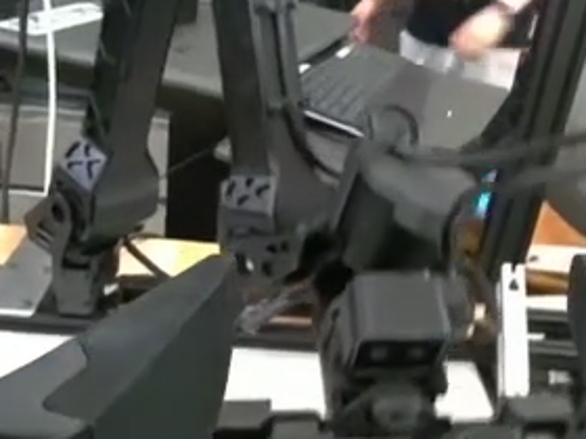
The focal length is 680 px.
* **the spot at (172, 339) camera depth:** 3 inches.
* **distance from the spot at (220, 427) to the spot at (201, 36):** 30 inches.
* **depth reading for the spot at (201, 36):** 39 inches.
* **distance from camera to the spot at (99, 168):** 21 inches.
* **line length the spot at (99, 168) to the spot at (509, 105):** 13 inches.
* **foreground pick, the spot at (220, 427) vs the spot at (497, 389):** The spot at (220, 427).
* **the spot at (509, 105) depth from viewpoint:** 21 inches.
